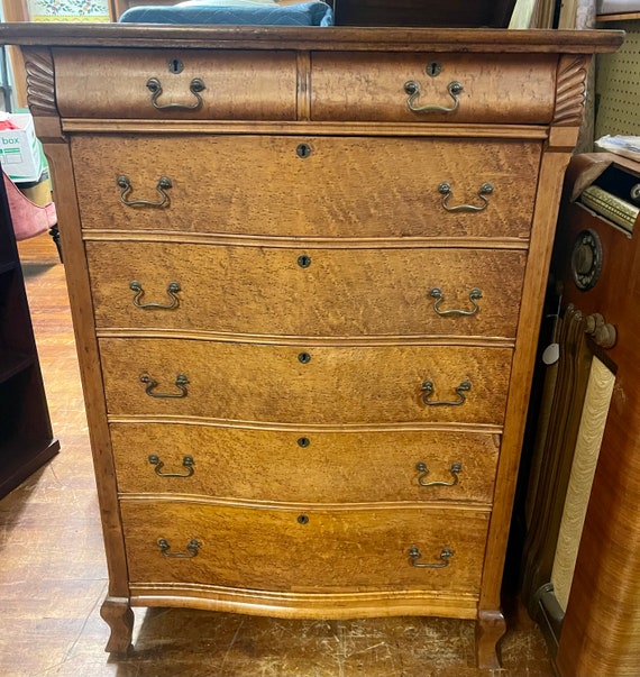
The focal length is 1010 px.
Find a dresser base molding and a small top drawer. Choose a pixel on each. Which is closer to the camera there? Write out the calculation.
Dresser base molding: pixel (303, 611), depth ≈ 203.4 cm
Small top drawer: pixel (176, 83), depth ≈ 166.3 cm
Compare the depths: 166.3 < 203.4
Closer: small top drawer
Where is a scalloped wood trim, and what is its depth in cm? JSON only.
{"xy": [570, 90], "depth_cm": 164.8}
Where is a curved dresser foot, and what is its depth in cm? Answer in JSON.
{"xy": [118, 623], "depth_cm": 206.7}
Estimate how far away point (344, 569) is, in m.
2.021
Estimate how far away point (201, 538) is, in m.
2.014
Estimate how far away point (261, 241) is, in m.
1.757
